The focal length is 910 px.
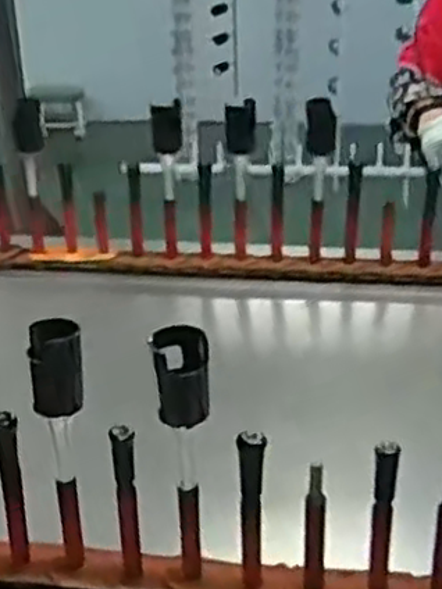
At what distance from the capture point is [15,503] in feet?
2.49

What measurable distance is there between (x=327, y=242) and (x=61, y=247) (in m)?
0.40

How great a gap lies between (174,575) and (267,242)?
67.3 centimetres

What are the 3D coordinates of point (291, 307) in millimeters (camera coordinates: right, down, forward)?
(104, 21, 1368)

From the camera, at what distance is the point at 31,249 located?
1.39 meters

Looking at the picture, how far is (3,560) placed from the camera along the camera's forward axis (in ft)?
2.56

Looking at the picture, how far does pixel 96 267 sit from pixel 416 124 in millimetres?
693

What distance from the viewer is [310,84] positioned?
275.4cm

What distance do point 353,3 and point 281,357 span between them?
1569 mm

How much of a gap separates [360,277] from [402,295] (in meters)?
0.07

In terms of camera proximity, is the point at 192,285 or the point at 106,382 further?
the point at 192,285

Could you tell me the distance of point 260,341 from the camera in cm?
137.1

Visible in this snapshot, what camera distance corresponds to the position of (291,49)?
274.6 centimetres

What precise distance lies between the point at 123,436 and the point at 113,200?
2.239 ft

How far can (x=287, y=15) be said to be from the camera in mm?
2728

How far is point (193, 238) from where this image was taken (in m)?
1.36

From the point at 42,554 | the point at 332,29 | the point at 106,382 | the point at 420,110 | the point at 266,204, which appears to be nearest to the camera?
the point at 42,554

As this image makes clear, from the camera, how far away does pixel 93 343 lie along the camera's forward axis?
118.3 cm

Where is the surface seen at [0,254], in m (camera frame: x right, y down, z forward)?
(-0.338, -0.060, 1.397)

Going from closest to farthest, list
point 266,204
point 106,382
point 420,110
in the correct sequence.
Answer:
point 106,382 → point 266,204 → point 420,110

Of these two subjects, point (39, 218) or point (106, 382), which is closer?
point (106, 382)

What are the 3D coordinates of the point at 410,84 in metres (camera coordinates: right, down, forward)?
(0.356, -0.394, 1.780)

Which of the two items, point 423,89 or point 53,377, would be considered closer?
point 53,377
